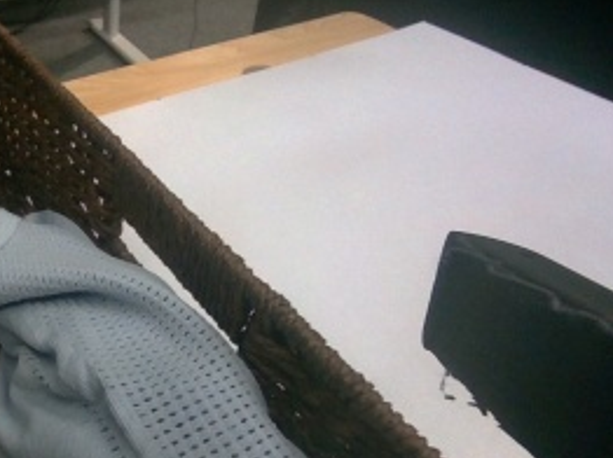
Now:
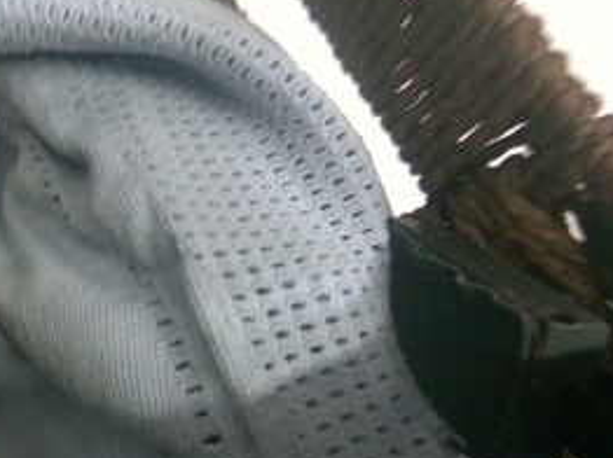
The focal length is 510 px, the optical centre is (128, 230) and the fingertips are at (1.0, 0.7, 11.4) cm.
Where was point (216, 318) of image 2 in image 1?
[125, 417]
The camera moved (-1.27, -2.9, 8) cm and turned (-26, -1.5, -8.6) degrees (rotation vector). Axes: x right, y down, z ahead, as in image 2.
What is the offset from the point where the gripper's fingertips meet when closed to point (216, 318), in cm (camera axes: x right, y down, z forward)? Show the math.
Match in image 1: (125, 417)
Lens distortion: small
Corrected for the turn = (125, 417) rotated by (26, 1.5, 8.6) degrees = (129, 177)
Disparity in y = 177 − 318 = -141 px
Pixels from centre = 177 − 230 = -53 px
Depth = (focal length × move down − pixels from centre × move ahead) / disparity = (510 × (-2.9) − (-53) × 8) / (-141) = (-1479 − (-424)) / (-141) = -1055 / (-141) = 7.5 cm
Right of the camera = (x − centre x) × depth / focal length = (216 − 128) × 7.5 / 510 = 1.3 cm
Down from the camera = (y − centre y) × depth / focal length = (318 − 230) × 7.5 / 510 = 1.3 cm
Offset = (right, down, depth) − fingertips = (1.3, 1.3, 7.5) − (1.0, 0.7, 11.4) = (0.3, 0.6, -3.9) cm
Would closing now pinch that exact spot? maybe
